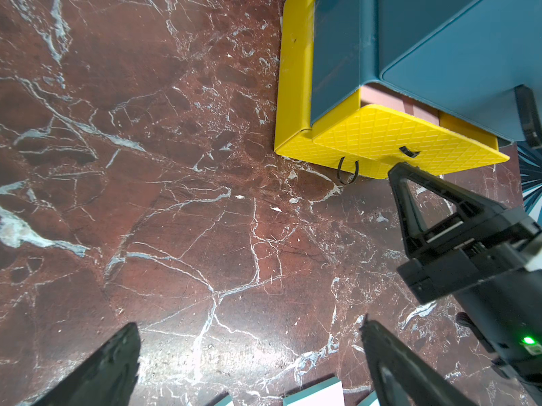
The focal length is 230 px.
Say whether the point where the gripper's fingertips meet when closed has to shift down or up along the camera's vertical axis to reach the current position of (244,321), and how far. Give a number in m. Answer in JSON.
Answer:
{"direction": "down", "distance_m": 0.073}

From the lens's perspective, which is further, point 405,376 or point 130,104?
point 130,104

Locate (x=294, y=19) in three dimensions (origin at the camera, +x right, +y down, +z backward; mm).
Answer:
(28, -214, -287)

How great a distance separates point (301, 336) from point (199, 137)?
25.4 centimetres

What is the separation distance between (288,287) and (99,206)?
22.0cm

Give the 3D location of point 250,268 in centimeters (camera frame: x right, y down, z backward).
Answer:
(-2.4, 7.1, -26.2)

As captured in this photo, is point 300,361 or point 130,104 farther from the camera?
point 300,361

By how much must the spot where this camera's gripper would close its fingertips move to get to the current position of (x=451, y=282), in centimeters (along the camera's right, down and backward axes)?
(12.6, -0.1, -6.6)

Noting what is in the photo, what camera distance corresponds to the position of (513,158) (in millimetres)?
595

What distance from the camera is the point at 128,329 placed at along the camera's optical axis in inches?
3.29

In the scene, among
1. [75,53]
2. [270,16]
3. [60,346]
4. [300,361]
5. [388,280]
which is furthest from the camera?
[388,280]

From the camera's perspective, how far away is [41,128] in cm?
18.8

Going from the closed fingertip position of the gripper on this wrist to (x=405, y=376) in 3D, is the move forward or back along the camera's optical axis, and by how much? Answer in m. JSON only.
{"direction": "back", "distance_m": 0.022}

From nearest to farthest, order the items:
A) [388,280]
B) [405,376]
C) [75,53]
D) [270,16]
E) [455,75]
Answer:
[405,376] → [455,75] → [75,53] → [270,16] → [388,280]

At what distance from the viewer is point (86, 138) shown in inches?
7.99

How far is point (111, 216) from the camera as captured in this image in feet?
0.672

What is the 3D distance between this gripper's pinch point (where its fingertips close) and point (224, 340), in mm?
173

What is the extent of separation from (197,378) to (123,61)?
1.037ft

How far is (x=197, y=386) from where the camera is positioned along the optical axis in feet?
0.727

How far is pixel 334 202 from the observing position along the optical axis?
1.084ft

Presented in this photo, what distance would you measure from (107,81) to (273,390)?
35.7cm

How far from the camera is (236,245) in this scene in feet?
0.845

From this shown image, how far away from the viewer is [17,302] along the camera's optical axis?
16.8 centimetres

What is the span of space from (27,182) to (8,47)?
0.117 metres

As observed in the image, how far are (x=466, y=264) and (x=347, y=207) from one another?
0.617 ft

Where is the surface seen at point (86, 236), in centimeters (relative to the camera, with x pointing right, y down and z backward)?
(-17.0, 2.9, -19.4)

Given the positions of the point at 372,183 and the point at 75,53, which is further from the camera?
the point at 372,183
